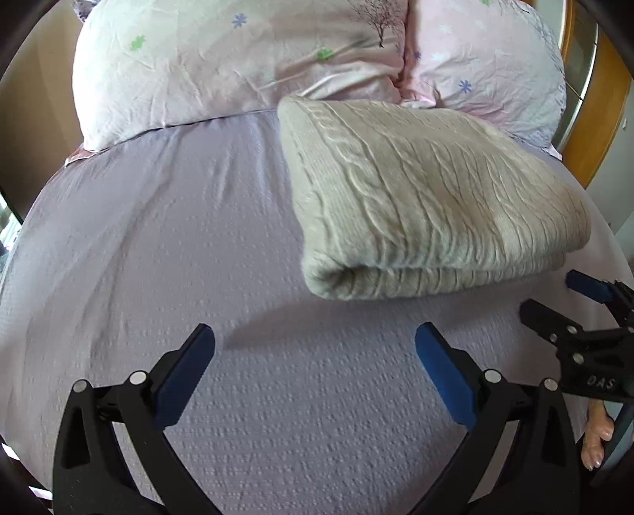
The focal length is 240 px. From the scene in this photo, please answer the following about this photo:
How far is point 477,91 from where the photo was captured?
0.263m

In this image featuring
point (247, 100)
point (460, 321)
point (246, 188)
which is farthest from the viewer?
point (247, 100)

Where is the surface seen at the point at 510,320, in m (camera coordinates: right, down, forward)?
(0.132, 0.040, 0.122)

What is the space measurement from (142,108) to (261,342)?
0.331 meters

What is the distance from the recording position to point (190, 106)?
0.236m

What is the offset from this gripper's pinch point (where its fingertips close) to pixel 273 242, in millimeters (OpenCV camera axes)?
(-26, -47, 19)

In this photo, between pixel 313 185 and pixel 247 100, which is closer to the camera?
pixel 313 185

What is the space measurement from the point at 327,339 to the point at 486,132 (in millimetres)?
266

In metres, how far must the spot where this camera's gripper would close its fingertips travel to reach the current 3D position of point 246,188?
0.116

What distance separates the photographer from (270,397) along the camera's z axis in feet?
0.325

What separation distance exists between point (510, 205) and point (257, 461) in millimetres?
207

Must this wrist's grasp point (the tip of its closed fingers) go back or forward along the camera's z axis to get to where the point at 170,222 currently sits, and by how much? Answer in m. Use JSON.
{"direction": "forward", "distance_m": 0.026}

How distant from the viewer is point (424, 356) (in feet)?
0.312

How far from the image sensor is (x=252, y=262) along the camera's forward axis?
14.1 cm

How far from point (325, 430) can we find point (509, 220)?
0.158 meters

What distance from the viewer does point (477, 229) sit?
108mm

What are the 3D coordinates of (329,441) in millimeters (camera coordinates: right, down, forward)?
(6, 81, 88)

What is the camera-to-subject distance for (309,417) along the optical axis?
0.094 m

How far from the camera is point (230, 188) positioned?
0.584 ft

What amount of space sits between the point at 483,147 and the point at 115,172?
0.372 m

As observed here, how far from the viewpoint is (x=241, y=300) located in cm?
12.7

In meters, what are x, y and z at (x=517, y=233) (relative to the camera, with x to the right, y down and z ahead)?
(0.124, -0.017, 0.111)

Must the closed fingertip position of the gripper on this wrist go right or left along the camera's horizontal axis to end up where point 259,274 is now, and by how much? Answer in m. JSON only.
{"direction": "left", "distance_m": 0.031}

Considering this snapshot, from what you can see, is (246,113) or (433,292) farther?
(246,113)

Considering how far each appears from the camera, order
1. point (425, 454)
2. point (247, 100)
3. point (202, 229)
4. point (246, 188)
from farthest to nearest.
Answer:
point (247, 100), point (246, 188), point (202, 229), point (425, 454)

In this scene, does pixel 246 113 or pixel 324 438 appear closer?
pixel 324 438

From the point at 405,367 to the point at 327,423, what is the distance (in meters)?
0.047
